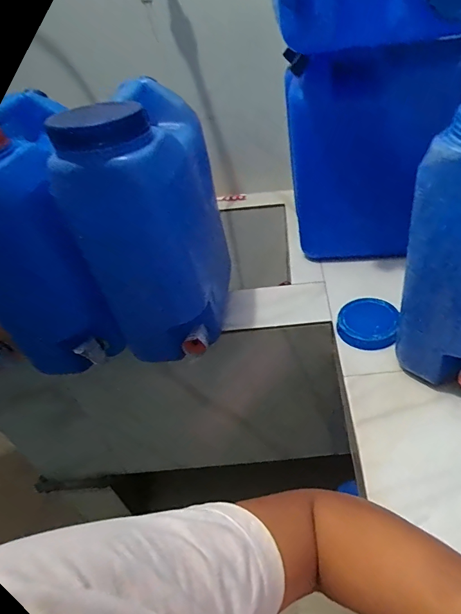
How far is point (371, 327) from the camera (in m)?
0.740
